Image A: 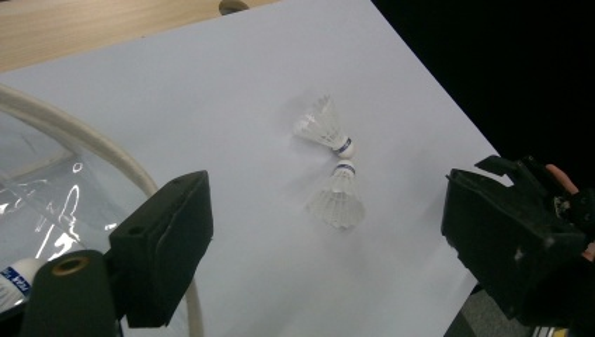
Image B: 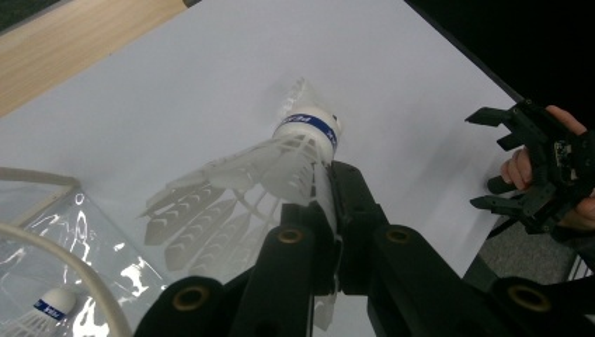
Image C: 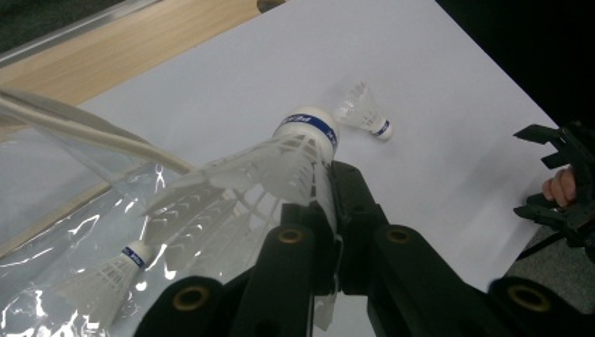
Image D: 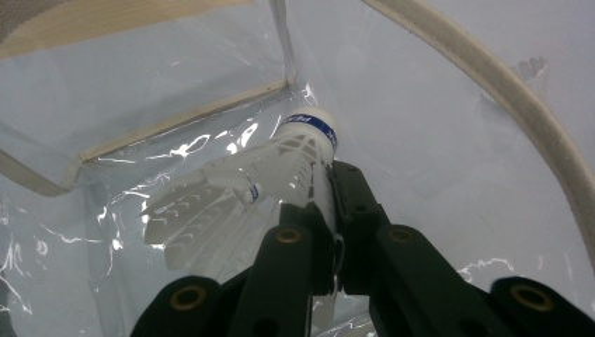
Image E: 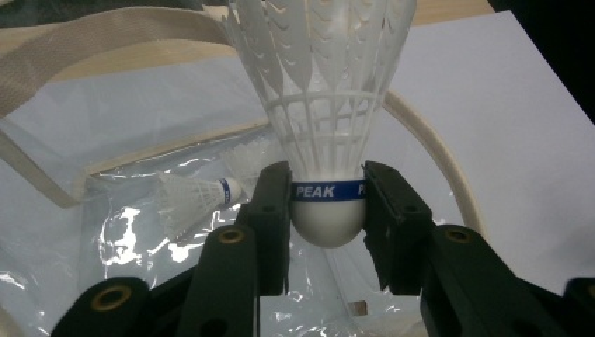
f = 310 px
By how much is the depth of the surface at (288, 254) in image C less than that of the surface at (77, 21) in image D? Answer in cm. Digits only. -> 22.3
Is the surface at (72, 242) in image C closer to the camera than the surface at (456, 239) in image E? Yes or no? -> No
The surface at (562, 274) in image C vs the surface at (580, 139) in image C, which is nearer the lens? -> surface at (580, 139) in image C
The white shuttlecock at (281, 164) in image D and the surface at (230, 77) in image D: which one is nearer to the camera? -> white shuttlecock at (281, 164) in image D
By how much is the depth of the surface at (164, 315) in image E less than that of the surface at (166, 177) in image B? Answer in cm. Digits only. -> 27.4
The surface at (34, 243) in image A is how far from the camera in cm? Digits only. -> 25.3
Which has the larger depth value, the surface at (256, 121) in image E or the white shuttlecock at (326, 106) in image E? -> surface at (256, 121) in image E
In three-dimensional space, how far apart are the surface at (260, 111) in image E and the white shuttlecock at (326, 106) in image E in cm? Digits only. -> 29.4
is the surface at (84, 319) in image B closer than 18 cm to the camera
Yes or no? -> No
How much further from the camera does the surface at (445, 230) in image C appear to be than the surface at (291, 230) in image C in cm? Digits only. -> 33.1
